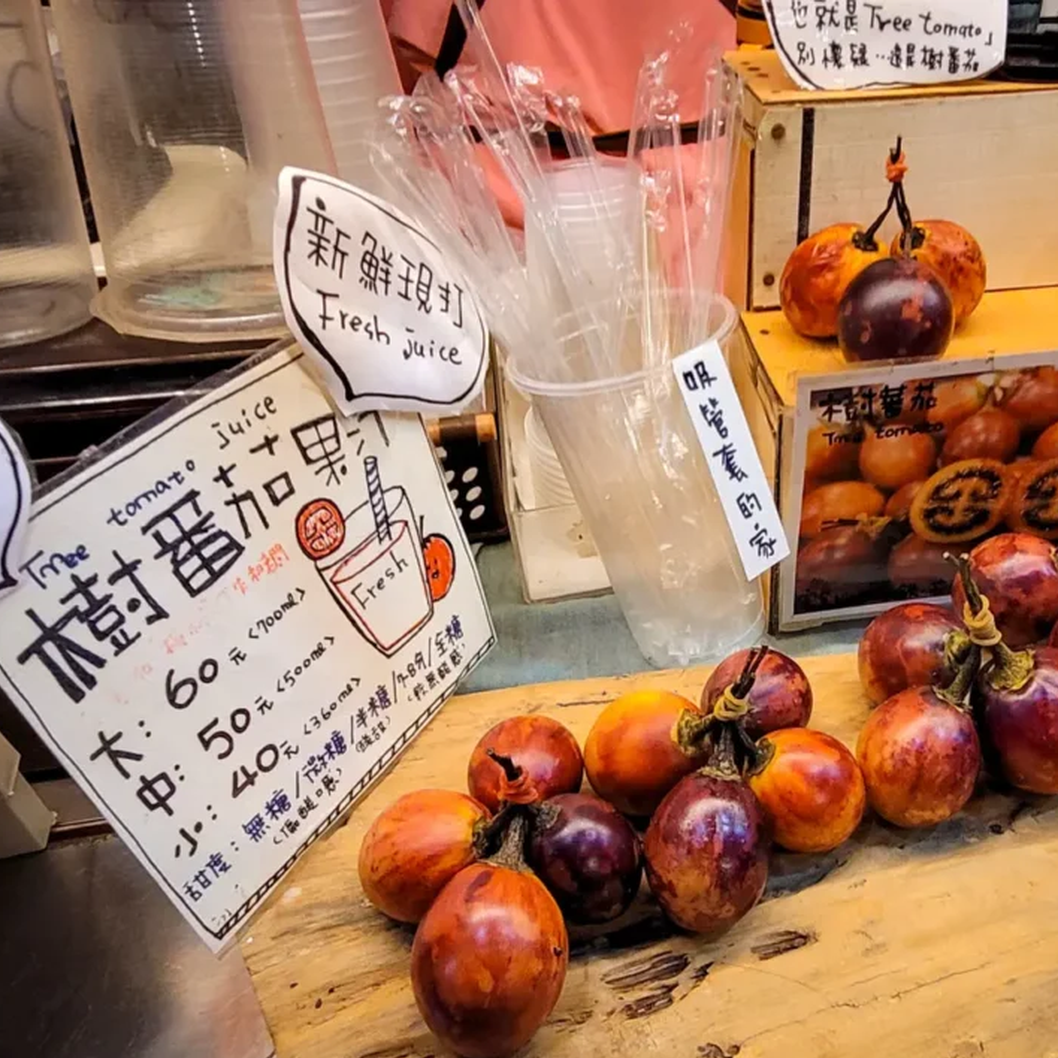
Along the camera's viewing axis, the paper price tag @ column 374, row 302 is 0.568 meters out.
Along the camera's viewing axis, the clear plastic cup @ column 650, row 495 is 0.664 meters out.
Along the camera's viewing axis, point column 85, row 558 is 0.507 meters out.
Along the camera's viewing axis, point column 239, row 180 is 0.665 meters out.
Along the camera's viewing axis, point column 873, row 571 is 0.710 meters out.
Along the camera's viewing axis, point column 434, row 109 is 0.619 meters out.
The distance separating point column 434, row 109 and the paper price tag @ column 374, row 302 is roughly 0.103 meters.
